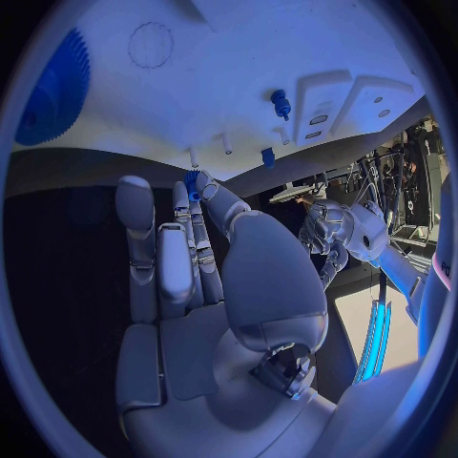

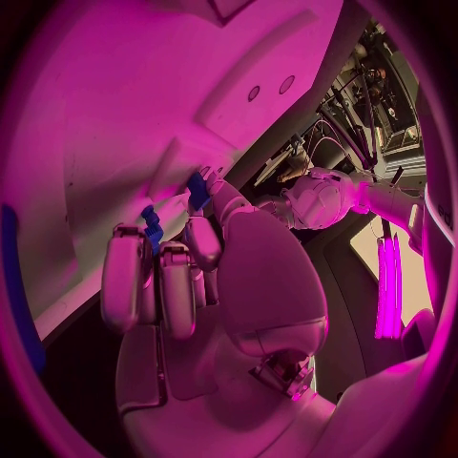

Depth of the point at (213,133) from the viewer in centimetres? 10.4 centimeters
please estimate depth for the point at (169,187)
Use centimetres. 10.7 centimeters
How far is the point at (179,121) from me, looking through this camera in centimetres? 6.8 centimeters
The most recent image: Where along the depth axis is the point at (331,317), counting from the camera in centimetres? 116.1 centimeters
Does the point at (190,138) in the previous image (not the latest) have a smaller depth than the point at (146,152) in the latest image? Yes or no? no
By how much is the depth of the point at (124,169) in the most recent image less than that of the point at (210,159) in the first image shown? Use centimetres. 11.9 centimeters
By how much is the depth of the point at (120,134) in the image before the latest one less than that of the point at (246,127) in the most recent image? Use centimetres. 4.9 centimeters
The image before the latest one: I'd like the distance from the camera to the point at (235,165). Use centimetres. 22.3 centimeters
